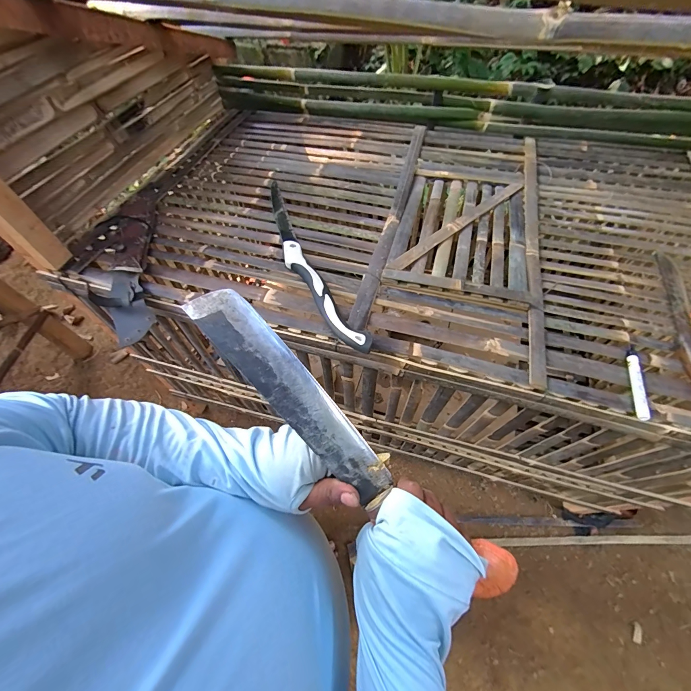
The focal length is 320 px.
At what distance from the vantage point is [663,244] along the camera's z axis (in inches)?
28.20

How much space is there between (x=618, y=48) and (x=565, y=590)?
1.460 metres

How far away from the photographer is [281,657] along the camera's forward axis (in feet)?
0.649

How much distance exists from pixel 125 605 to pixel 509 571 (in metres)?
0.311

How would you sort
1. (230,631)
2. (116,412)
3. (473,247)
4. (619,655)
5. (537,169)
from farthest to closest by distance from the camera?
(619,655) → (537,169) → (473,247) → (116,412) → (230,631)

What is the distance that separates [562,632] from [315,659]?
1315 mm

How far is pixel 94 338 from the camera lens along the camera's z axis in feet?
5.536

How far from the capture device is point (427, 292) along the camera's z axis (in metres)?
0.656

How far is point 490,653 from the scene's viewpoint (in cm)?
101.3

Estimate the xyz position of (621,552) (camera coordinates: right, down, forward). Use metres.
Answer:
(0.983, 0.737, 1.139)

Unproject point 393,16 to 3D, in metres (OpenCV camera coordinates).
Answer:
(0.063, -0.432, 0.419)

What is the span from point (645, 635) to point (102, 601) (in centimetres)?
162.8

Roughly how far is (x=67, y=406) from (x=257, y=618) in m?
0.260

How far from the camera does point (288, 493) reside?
11.50 inches

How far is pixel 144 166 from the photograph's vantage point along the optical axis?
903 mm

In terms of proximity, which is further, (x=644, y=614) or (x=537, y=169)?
(x=644, y=614)

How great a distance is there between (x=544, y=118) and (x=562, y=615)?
1.558 meters

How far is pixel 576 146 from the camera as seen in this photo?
942 mm

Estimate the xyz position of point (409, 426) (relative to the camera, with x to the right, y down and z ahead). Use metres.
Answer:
(0.173, 0.217, 0.860)

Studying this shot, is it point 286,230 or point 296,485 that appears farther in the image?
point 286,230

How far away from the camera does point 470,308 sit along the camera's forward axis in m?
0.639

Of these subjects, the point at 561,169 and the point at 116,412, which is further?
the point at 561,169

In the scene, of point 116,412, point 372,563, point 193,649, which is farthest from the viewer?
point 116,412
